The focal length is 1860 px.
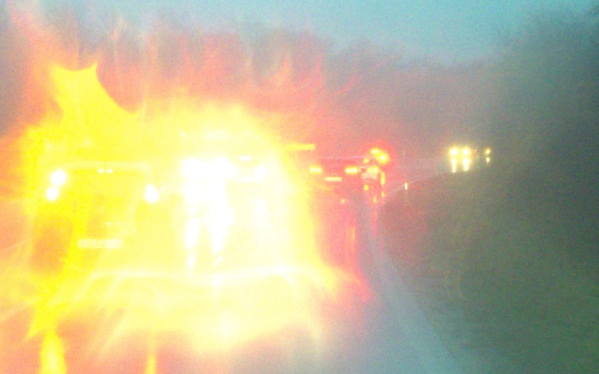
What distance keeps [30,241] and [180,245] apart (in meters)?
1.69

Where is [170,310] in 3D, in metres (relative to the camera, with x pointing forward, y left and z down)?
(21.03, 1.46, 1.38)

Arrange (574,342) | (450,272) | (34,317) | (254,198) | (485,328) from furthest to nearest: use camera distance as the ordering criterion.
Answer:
(254,198) → (450,272) → (34,317) → (485,328) → (574,342)

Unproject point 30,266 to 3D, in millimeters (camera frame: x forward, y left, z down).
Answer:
(20670, 2994, 875)

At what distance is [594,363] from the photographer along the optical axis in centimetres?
1369

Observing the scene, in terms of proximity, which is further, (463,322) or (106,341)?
(106,341)

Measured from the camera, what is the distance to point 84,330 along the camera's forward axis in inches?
823

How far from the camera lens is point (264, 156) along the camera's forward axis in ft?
238

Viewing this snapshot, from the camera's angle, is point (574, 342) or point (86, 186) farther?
point (86, 186)

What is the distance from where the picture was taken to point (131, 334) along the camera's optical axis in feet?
68.6

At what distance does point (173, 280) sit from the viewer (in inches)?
831

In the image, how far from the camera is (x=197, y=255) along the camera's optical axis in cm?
2105

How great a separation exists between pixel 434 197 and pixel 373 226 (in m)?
2.41

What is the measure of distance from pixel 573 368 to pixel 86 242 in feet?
28.5

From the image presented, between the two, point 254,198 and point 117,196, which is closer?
point 117,196

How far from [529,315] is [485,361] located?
268 centimetres

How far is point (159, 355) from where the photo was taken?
68.7 ft

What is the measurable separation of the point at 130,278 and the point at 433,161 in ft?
117

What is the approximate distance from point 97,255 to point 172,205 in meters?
1.01

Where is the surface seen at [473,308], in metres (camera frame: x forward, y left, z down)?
(20.28, -1.89, 1.31)

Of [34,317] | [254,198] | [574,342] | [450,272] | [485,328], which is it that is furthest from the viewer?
[254,198]

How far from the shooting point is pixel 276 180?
7250 centimetres

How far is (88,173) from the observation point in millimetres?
21069
